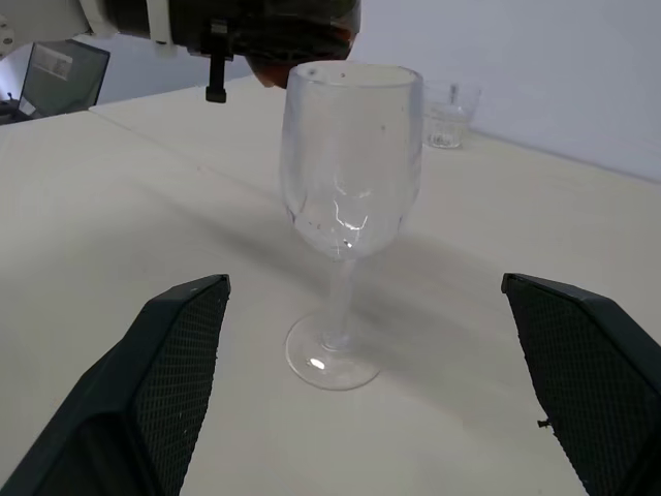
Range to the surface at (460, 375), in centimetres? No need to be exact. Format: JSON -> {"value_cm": 26}
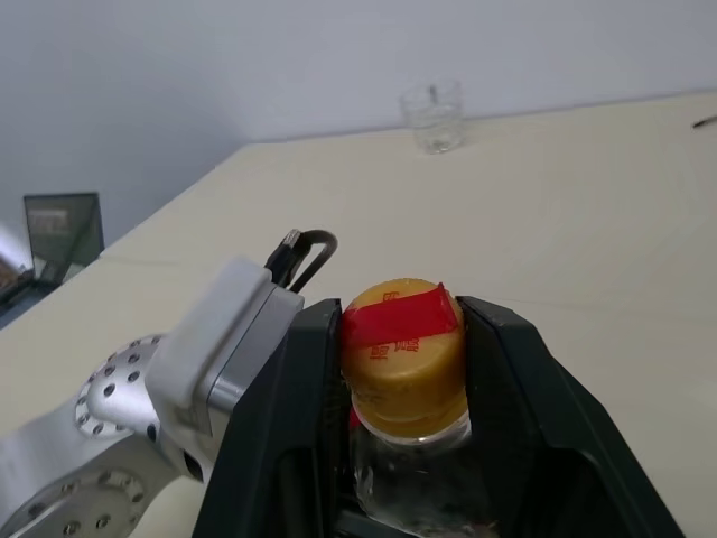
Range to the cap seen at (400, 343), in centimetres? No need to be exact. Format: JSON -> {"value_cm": 9}
